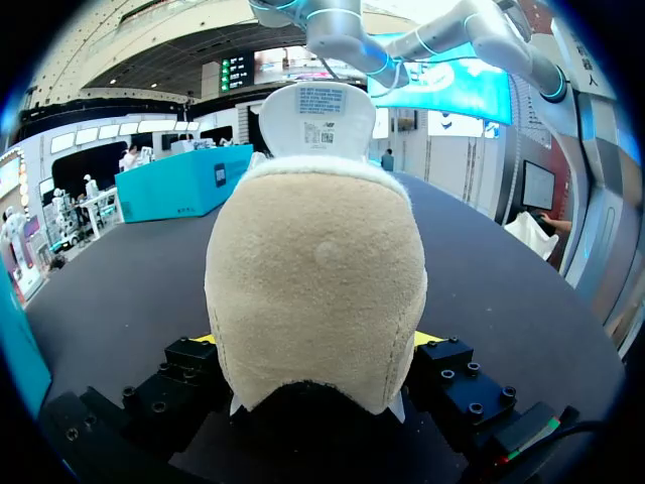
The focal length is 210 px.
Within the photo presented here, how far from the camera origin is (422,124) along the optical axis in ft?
13.282

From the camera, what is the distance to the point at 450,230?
1.045ft

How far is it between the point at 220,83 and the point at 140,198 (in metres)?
7.557

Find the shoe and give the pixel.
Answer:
[314, 272]

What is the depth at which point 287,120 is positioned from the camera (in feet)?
0.379

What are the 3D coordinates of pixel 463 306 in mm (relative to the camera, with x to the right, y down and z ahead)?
(133, 55, 161)

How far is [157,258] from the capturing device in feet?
0.791

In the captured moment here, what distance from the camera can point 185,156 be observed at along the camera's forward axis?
331 millimetres

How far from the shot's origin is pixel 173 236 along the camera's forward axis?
1.020ft

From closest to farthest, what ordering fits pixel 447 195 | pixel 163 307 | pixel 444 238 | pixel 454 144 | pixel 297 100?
pixel 297 100, pixel 163 307, pixel 444 238, pixel 447 195, pixel 454 144

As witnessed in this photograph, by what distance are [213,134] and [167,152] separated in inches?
72.53

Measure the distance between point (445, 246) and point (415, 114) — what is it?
5.563 meters

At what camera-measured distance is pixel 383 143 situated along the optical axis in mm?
5327

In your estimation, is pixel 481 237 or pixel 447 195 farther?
pixel 447 195

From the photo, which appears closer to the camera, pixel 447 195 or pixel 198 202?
pixel 198 202

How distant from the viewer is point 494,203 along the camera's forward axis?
139.3 centimetres

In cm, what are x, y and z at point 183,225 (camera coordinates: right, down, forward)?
(-26.7, -4.3, 35.7)

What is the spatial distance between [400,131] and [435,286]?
612.6 cm
